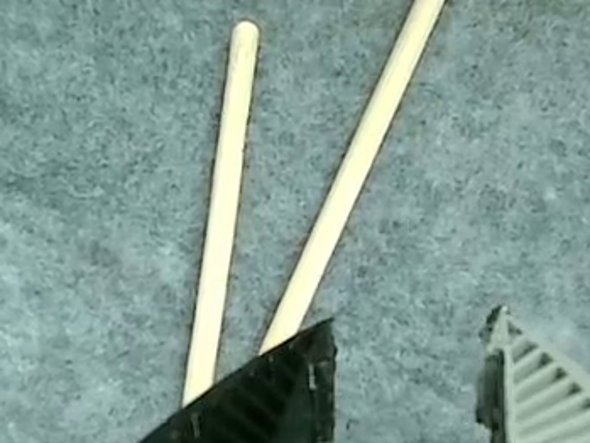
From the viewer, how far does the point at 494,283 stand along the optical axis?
15.5 centimetres

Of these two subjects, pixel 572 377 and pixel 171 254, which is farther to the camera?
pixel 171 254

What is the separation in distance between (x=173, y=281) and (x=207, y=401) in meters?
0.052

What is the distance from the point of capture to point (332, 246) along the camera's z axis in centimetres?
15.3

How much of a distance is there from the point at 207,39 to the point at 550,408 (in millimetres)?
98

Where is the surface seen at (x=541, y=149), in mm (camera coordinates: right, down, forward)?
(50, -15, 154)

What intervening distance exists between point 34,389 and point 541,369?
10.3cm

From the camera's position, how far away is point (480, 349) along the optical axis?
0.510ft

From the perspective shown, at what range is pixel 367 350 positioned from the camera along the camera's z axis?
0.156 meters

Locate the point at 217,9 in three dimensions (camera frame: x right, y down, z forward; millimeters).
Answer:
(-16, -43, 156)

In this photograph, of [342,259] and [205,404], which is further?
[342,259]

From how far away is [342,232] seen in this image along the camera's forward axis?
155 millimetres

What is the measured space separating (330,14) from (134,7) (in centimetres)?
3.9

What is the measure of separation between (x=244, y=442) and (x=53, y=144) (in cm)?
8.3

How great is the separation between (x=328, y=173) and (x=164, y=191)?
0.034 meters

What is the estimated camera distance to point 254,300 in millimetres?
158

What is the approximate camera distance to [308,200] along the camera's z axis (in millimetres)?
157

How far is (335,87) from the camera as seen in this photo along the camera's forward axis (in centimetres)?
15.6

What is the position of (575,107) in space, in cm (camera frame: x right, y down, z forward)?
(5.7, -2.3, 15.3)

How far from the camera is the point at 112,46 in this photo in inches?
6.19

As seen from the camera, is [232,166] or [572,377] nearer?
[572,377]
